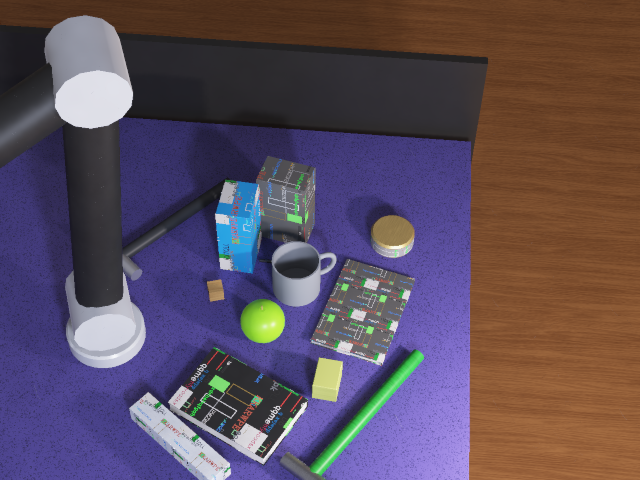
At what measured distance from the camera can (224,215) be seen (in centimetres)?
206.7

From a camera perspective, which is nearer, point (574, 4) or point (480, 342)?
point (480, 342)

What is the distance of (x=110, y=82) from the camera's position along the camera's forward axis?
1556mm

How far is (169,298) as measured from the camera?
7.062ft

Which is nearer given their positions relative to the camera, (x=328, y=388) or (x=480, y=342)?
(x=328, y=388)

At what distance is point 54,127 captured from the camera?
159.7 cm

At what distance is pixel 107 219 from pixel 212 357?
372mm

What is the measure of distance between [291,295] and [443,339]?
291 millimetres

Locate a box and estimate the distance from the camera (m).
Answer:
(238, 226), 2.085 m

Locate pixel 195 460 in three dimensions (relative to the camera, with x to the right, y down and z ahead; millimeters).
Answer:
(-206, 366, 1900)

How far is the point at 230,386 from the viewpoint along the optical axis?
2.00 metres

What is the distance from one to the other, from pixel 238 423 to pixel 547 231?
143.4 cm

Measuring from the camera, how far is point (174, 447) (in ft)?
6.28

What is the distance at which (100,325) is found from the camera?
196.8cm

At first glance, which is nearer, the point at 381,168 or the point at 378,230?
the point at 378,230

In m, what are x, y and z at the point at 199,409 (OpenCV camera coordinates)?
(-0.208, 0.292, 1.975)

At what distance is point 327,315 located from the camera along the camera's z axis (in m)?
2.12

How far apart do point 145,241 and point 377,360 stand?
1.678ft
